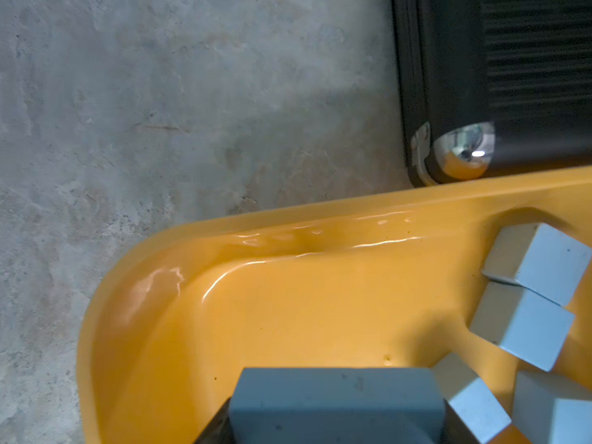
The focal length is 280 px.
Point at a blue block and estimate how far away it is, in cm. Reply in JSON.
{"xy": [535, 258], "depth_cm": 13.3}
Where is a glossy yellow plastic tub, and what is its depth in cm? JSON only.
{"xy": [350, 282], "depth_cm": 15.9}
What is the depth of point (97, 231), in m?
0.162
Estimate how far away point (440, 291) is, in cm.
16.1
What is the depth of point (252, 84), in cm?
16.0
